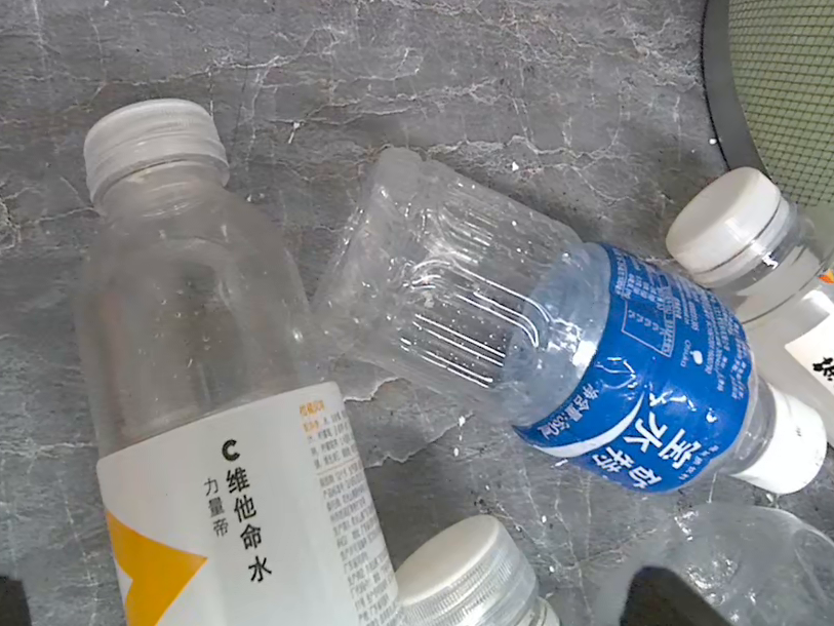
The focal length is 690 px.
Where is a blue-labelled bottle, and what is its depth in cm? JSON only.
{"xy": [527, 320], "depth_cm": 18.9}
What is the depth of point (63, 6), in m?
0.25
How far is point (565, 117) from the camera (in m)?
0.28
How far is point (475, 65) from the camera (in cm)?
28.0
